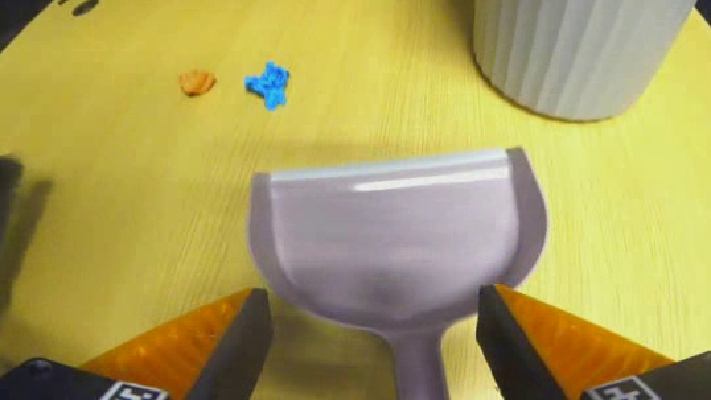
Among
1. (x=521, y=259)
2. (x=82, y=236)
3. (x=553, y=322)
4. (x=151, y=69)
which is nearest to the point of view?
(x=553, y=322)

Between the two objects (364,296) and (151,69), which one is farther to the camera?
(151,69)

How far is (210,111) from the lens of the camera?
1.253ft

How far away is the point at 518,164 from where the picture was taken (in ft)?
0.984

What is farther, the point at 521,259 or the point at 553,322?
the point at 521,259

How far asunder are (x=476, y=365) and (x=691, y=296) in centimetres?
17.8

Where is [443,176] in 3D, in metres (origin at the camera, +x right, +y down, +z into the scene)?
(0.066, -0.019, 0.314)

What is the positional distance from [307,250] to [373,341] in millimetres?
85

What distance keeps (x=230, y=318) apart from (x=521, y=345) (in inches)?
3.57

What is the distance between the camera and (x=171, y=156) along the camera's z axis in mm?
359

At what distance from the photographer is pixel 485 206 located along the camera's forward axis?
29.9 cm

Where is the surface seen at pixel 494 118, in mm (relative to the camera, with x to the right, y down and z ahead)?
(121, -77, 345)

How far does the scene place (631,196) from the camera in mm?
292

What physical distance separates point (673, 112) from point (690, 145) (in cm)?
4.5

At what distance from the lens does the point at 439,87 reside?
0.369 meters

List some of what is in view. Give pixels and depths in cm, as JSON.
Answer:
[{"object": "yellow wooden table", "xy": [118, 184], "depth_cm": 34.9}, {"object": "lilac dustpan", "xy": [395, 243], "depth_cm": 29.4}, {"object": "orange paper wad", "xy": [197, 82], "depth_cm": 37.9}]

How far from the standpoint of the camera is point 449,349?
0.841ft

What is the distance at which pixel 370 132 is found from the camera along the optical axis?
0.351 metres
